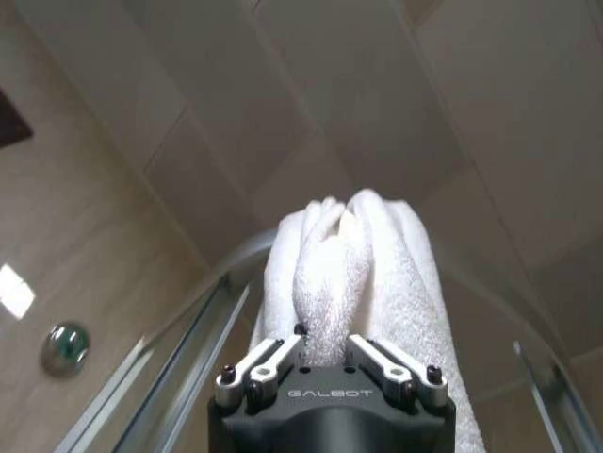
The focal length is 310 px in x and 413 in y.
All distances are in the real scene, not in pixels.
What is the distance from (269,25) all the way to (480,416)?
3.555ft

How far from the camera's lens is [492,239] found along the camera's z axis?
2.811ft

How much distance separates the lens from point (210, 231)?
1.078 meters

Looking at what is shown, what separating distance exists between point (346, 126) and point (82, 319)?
0.787 m

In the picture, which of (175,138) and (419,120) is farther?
(175,138)

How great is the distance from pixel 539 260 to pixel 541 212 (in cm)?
10.8

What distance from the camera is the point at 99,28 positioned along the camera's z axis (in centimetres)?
92.8

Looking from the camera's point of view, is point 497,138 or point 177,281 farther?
point 177,281

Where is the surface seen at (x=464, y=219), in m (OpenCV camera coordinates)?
(0.440, -0.023, 0.856)

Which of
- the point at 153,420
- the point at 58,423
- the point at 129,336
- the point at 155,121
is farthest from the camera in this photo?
the point at 155,121

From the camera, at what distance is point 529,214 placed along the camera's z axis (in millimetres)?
811

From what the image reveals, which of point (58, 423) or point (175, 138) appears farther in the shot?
point (175, 138)

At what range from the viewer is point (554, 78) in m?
0.699

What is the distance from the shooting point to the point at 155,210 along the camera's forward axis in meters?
1.073

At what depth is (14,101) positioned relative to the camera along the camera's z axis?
873 millimetres

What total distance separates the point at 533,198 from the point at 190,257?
1.064 m

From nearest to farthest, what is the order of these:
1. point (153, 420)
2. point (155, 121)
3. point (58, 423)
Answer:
point (153, 420)
point (58, 423)
point (155, 121)

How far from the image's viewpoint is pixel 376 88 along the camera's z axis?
79.1 cm

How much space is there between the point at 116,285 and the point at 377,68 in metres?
0.847

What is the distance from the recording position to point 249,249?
61.9 cm

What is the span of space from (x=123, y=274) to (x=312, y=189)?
59.2 centimetres

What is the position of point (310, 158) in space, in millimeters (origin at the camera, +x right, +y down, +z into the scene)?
(14, -158, 897)

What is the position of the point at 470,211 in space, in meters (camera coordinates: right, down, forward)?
(0.452, -0.038, 0.845)
